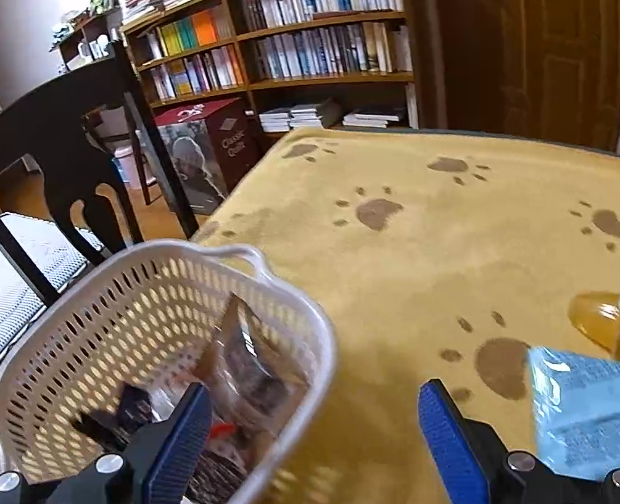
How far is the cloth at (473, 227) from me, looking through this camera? 29.3 centimeters
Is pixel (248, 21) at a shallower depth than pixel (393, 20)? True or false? False
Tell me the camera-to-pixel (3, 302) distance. 103.3 centimeters
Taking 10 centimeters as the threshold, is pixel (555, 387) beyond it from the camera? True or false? True
